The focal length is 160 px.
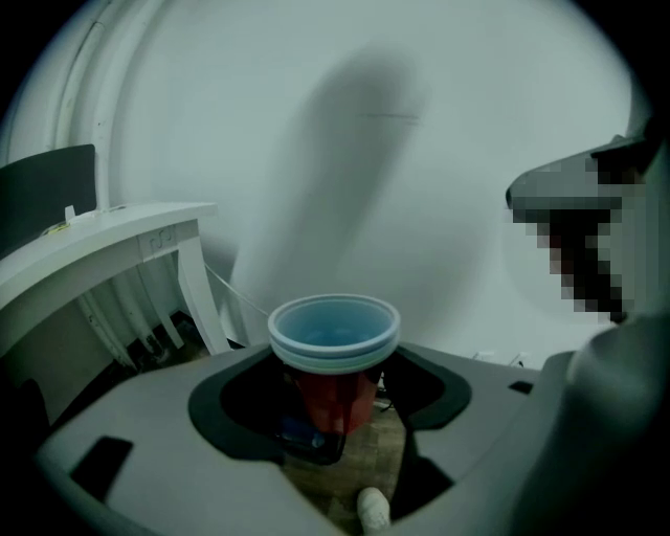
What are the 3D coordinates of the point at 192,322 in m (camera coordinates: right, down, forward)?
(-0.898, 0.344, 0.755)

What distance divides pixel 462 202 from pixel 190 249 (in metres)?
0.563

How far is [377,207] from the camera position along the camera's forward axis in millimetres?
321

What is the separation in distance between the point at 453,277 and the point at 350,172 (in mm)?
352

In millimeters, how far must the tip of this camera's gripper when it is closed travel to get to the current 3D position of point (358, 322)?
15

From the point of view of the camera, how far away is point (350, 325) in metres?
0.115

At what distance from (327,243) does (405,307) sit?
273 mm

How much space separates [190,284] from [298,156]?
0.358 m

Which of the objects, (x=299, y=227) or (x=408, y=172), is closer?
(x=408, y=172)

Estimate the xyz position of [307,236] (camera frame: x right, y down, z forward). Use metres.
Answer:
(-0.072, -0.078, 0.380)

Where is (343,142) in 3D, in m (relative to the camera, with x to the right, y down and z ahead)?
(0.015, -0.257, 0.276)

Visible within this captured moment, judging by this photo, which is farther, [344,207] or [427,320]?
[427,320]

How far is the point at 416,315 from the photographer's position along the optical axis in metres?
0.414

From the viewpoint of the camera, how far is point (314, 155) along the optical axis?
0.298 m

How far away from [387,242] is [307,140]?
28.8cm

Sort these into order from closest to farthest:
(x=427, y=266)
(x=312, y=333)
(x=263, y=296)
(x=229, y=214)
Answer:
(x=312, y=333) → (x=427, y=266) → (x=229, y=214) → (x=263, y=296)

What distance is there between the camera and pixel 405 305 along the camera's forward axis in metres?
0.407

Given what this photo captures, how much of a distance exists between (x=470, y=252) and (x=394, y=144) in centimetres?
29.8

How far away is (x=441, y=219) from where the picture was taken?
11.80 inches

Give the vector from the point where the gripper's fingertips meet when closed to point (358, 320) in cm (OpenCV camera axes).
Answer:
(0.8, -1.4, 0.4)

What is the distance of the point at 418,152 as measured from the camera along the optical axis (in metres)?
0.255

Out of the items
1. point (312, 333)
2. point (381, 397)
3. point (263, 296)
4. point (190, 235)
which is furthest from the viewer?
point (381, 397)

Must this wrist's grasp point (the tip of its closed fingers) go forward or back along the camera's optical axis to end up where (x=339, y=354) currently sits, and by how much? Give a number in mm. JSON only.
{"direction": "back", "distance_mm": 39}

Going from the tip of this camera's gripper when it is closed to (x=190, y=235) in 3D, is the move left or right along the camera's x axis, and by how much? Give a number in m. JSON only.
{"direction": "left", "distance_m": 0.283}

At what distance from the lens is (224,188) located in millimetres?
367

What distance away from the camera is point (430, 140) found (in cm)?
23.8

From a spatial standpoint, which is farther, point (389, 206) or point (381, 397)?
point (381, 397)
